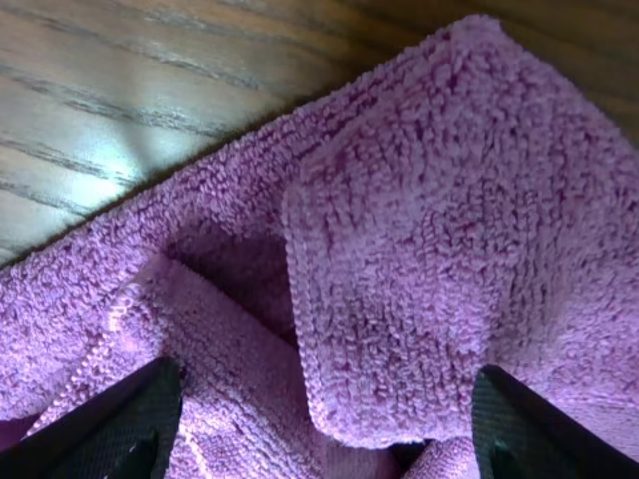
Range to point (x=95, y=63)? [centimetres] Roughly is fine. The camera is 11 centimetres from point (x=95, y=63).
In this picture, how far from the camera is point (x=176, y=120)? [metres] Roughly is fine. Close to 0.11 metres.
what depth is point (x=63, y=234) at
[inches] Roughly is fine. The camera is 5 inches from point (x=63, y=234).
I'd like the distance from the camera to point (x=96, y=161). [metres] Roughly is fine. I'd estimate 0.12 metres.
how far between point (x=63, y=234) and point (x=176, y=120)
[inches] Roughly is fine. Looks like 2 inches.
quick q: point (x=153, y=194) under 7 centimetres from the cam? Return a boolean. False
